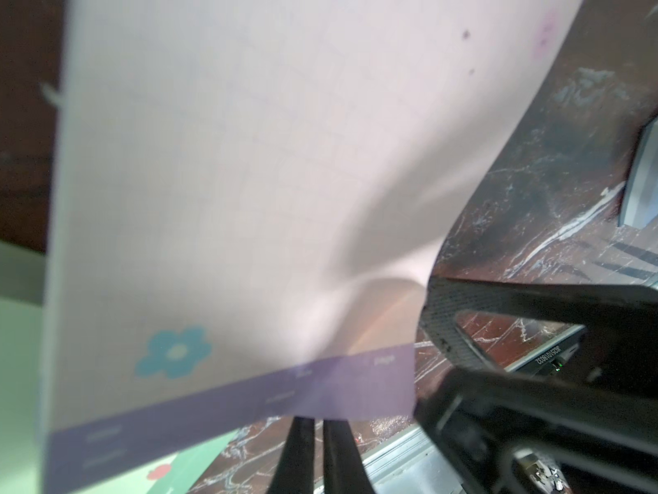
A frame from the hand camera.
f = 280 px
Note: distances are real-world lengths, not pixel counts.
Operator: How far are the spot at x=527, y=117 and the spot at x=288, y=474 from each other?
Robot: About 5.3 inches
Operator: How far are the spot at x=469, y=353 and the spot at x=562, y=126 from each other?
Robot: About 3.9 inches
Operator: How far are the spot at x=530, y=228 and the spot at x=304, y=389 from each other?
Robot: About 5.9 inches
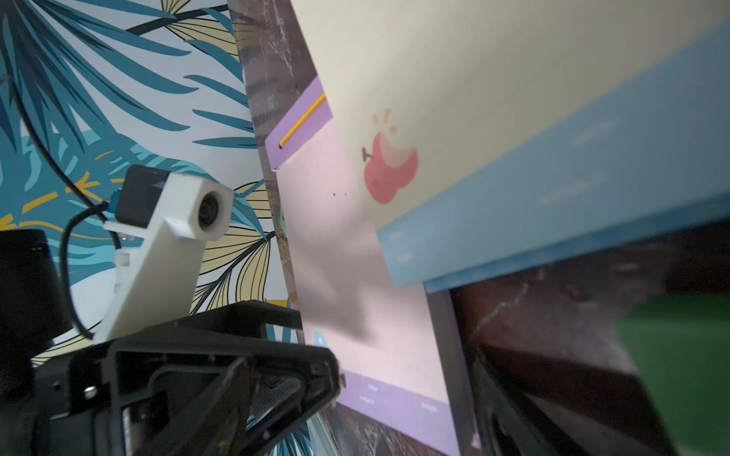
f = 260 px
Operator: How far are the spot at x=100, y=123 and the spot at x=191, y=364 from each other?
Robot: About 17.4 inches
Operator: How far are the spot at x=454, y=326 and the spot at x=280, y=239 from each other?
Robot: About 12.8 inches
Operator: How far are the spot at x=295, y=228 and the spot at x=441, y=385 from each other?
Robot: About 4.0 inches
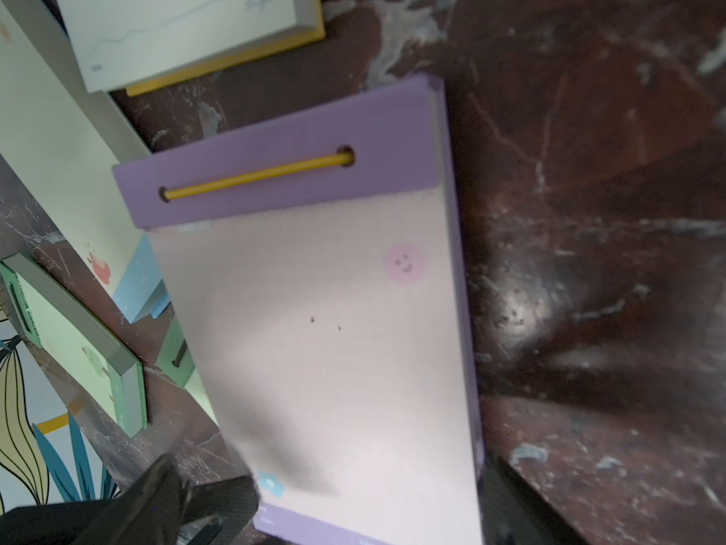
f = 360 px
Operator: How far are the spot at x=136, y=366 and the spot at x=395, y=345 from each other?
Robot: About 9.1 inches
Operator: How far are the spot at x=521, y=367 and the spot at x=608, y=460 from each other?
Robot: About 1.3 inches
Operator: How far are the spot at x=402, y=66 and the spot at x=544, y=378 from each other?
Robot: About 3.3 inches
